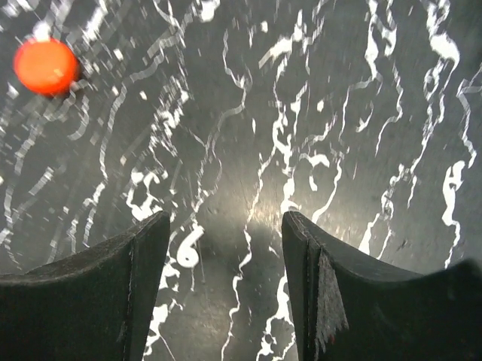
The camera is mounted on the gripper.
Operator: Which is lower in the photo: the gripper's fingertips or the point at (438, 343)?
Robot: the point at (438, 343)
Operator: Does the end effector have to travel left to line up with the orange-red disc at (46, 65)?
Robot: yes
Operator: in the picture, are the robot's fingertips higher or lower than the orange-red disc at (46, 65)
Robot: lower
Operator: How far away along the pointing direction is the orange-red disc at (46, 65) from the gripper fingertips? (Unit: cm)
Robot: about 15.7 centimetres
